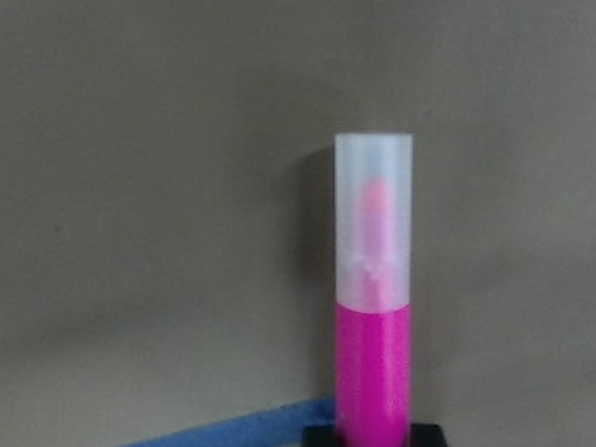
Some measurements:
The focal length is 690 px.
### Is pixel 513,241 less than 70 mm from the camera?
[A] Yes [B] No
B

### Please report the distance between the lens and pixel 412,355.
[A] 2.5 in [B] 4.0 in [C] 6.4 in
C

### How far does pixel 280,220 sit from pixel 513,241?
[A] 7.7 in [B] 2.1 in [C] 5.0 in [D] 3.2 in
B

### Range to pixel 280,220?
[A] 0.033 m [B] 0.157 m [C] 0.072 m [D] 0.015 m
B

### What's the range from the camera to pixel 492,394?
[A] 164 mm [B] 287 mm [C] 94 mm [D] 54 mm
A

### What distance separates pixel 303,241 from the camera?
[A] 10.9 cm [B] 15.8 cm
B

